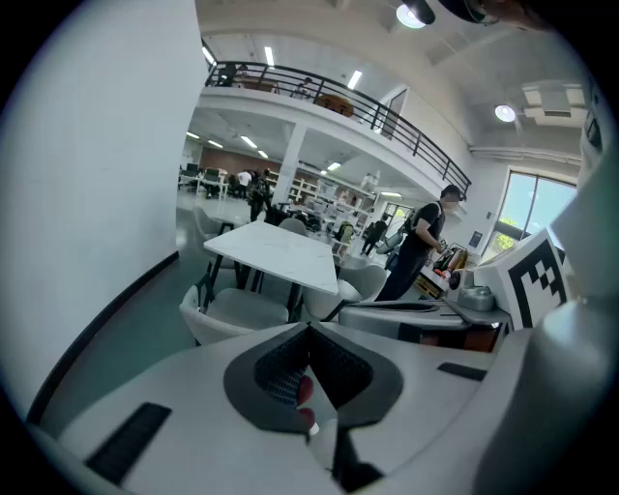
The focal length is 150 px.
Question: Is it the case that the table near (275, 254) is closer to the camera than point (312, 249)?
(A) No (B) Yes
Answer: B

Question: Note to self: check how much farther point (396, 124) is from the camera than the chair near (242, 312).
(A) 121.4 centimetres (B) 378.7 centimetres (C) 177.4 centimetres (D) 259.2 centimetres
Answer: C

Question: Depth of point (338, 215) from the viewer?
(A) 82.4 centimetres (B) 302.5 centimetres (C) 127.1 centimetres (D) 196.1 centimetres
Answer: B

